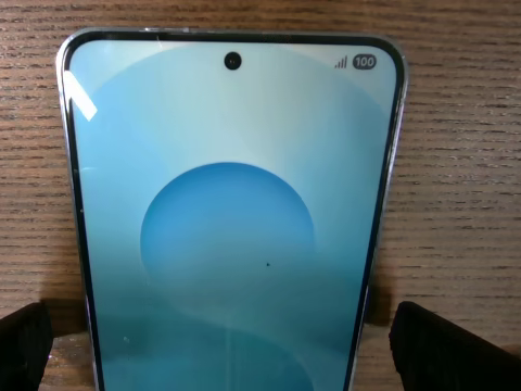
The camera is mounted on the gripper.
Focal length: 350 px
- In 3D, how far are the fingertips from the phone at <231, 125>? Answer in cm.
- ~5.3 cm.
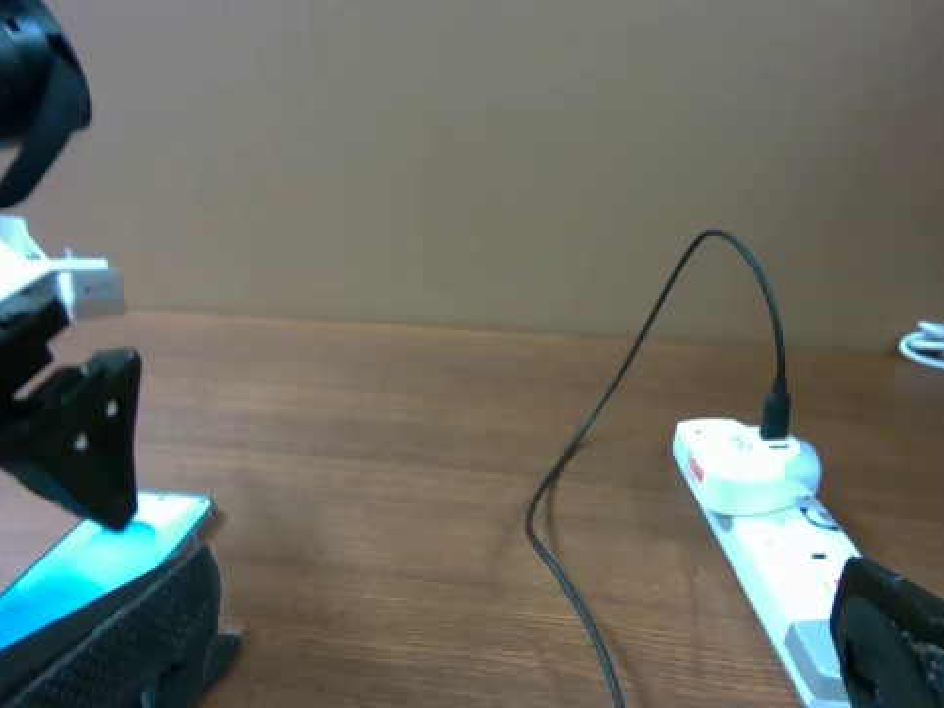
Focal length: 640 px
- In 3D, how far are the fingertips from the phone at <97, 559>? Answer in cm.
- ~34.0 cm.
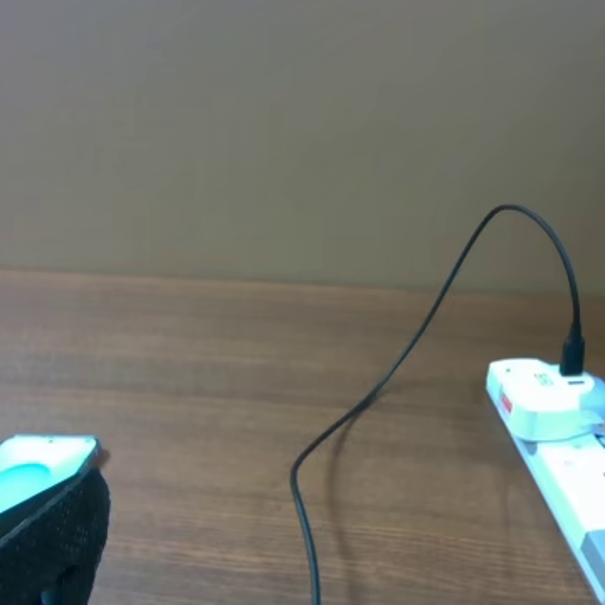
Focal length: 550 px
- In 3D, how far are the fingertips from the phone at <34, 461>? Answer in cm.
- ~34.8 cm.
